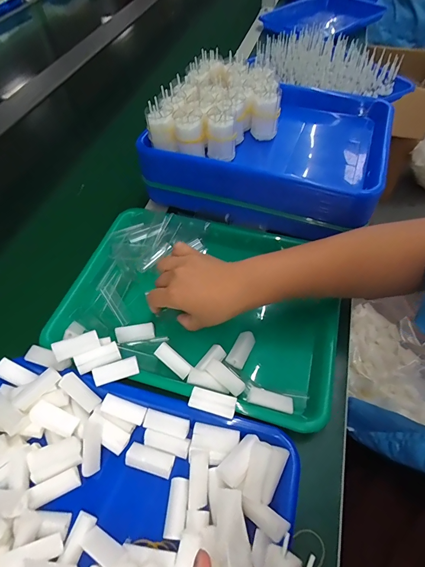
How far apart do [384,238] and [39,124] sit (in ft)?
4.584

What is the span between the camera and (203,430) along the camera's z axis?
0.321 meters

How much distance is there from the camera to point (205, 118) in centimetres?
41.7

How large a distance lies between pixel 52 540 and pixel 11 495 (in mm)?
58

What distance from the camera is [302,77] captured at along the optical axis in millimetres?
693

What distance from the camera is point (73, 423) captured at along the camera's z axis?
1.066ft

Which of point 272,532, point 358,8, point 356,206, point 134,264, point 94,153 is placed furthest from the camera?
point 94,153

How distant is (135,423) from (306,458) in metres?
0.175

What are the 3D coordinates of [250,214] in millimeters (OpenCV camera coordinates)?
(55, -98, 461)

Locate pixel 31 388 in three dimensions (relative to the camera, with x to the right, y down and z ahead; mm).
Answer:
(-189, 109, 339)

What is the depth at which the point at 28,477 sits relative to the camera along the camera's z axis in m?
0.303

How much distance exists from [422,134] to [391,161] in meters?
0.129

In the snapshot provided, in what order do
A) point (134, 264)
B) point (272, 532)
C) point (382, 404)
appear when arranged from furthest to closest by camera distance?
point (382, 404) > point (134, 264) > point (272, 532)

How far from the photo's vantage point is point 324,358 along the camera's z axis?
36.1 centimetres

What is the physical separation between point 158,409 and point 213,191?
11.40 inches

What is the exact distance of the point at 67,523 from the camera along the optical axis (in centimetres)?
29.1

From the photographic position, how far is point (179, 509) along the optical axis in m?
0.289

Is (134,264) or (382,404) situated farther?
(382,404)

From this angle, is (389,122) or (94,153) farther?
(94,153)

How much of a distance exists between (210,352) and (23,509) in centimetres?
22.2

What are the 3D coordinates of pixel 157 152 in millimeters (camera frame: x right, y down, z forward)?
(-75, -179, 442)

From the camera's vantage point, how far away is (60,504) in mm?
301

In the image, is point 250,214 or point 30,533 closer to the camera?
point 30,533
